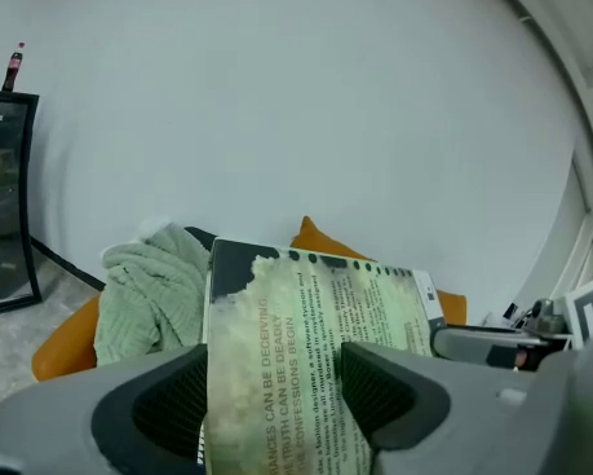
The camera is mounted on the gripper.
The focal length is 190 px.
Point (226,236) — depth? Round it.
Approximately 77 centimeters
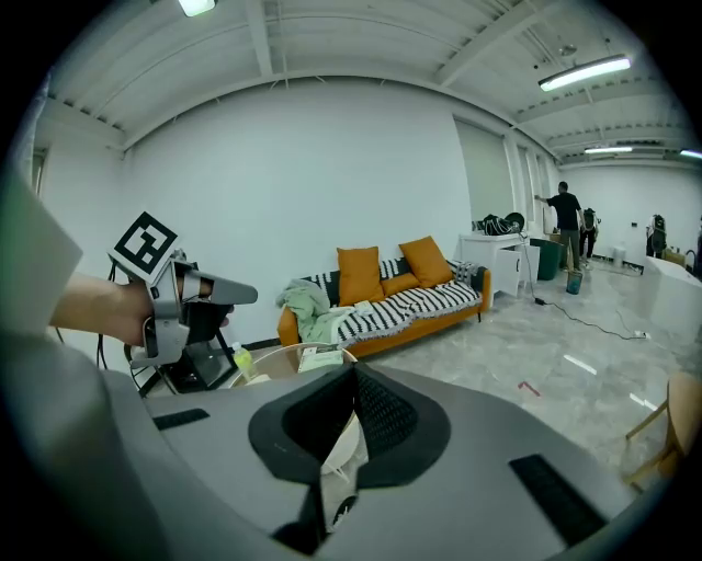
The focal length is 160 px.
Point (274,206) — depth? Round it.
Approximately 135 centimeters
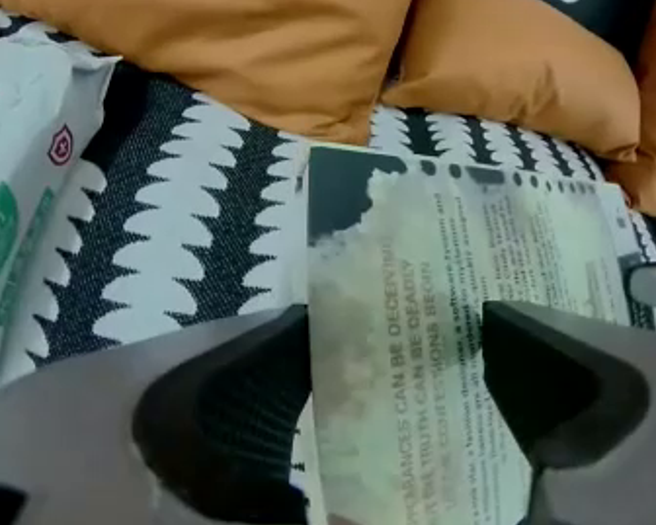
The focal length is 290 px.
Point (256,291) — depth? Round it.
Approximately 16 centimeters
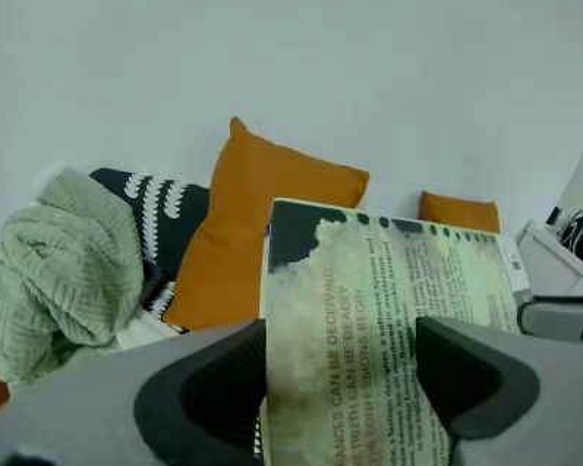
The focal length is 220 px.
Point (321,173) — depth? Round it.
Approximately 50 centimeters
